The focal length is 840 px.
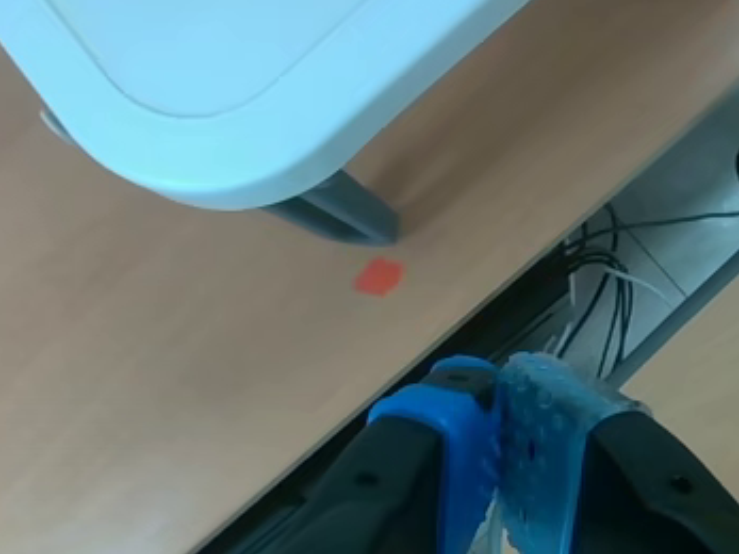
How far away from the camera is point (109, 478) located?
0.503 metres

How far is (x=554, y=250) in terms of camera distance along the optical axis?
1.698ft

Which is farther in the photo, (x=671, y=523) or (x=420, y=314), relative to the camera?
(x=420, y=314)

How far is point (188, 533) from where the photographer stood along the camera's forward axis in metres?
0.488

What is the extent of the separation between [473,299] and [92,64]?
0.841 ft

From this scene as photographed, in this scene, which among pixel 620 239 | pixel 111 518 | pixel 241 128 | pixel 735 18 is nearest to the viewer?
pixel 241 128

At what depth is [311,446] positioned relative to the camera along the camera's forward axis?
18.76 inches

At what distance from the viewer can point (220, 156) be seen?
25.4cm

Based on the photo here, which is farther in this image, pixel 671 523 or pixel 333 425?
pixel 333 425

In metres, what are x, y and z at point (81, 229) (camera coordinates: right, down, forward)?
(-0.173, -0.028, 0.524)

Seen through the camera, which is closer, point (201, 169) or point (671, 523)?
point (671, 523)

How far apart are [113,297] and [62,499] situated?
0.417ft

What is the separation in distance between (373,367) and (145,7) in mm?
258

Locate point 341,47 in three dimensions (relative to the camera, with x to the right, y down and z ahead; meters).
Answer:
(-0.008, -0.065, 0.249)

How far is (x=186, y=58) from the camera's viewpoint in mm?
257

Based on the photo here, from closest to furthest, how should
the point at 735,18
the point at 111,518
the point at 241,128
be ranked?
the point at 241,128 < the point at 735,18 < the point at 111,518

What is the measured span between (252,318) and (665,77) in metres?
0.263

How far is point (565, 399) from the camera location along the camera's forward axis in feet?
0.365

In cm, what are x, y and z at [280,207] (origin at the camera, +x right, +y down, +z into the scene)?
(-3.7, -2.8, 36.0)

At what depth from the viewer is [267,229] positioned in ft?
1.626

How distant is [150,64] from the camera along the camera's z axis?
258 millimetres

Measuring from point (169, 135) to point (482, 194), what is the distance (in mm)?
241

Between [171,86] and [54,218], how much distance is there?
0.304 metres
